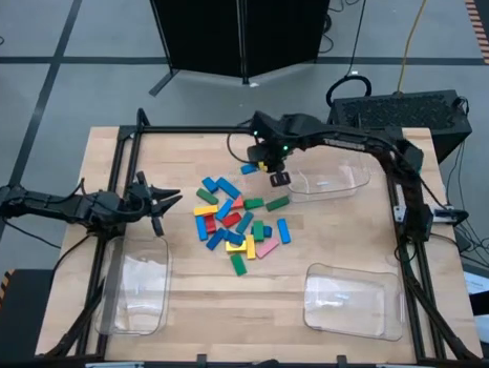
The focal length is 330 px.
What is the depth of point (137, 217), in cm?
87.4
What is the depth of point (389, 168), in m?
0.72
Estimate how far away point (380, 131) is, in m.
0.71
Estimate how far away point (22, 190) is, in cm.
84.8
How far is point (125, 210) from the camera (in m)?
0.85
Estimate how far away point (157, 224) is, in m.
0.84
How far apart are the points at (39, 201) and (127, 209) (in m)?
0.22
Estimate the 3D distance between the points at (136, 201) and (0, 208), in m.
0.37
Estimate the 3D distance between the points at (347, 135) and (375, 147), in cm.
6.5
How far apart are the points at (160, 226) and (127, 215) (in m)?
0.09
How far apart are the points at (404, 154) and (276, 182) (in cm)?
32.7
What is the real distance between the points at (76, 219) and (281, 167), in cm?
55.0
